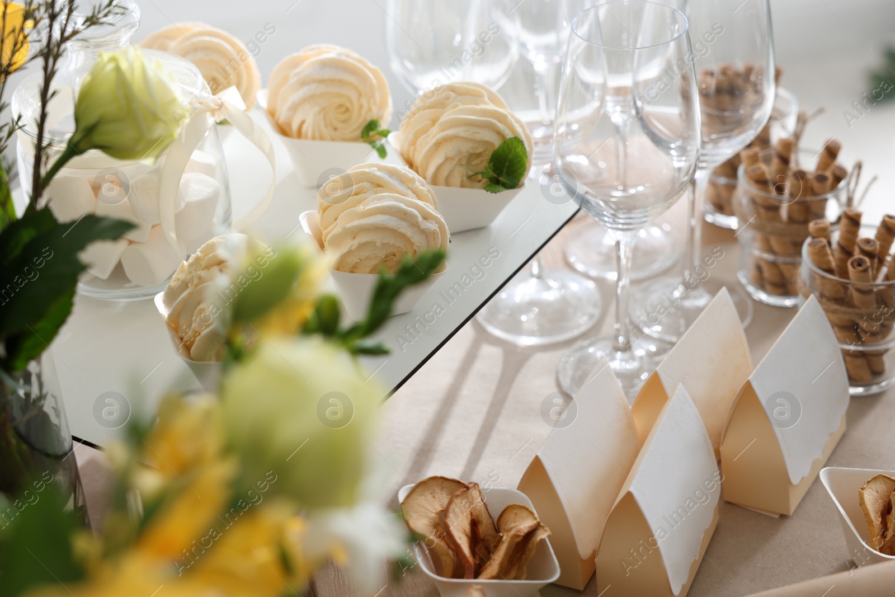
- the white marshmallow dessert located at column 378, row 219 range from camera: 22.4 in
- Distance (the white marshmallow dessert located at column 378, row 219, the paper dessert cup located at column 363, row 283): 1.2 in
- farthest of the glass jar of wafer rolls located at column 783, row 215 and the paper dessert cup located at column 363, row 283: the glass jar of wafer rolls
